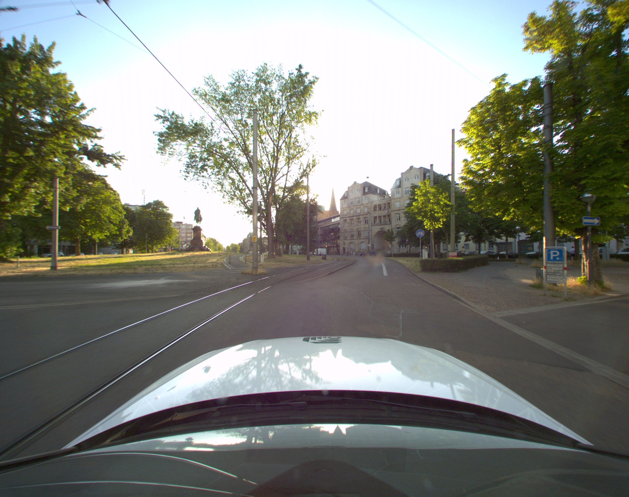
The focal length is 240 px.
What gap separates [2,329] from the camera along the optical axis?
4.75m

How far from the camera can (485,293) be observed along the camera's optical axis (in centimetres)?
872

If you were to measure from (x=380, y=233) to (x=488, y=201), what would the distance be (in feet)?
223

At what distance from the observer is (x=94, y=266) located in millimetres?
21814

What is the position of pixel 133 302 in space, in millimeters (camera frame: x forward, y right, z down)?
(7246, -5711, 1688)

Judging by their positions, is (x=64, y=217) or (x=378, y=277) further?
(x=64, y=217)

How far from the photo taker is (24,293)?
879cm

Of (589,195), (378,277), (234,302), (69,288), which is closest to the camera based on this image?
(234,302)

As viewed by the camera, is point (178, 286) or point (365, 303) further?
point (178, 286)

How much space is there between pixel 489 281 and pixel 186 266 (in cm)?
2282

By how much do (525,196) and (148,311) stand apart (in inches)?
615

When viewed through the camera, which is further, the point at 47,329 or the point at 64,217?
the point at 64,217

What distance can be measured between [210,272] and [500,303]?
17922mm

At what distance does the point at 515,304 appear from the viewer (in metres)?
6.89

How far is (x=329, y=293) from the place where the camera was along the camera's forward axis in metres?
8.80

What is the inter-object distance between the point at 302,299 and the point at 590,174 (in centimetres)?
1132

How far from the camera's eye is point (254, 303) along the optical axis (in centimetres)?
715

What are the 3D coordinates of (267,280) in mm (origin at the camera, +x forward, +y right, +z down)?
(12733, -2806, 1807)

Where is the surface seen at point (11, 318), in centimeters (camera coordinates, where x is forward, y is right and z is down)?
(550, -718, 165)

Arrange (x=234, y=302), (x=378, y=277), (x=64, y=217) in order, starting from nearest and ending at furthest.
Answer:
(x=234, y=302) → (x=378, y=277) → (x=64, y=217)

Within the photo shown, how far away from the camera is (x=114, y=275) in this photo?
1605 centimetres

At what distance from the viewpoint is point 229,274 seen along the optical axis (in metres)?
16.7

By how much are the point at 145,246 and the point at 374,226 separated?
67664 millimetres
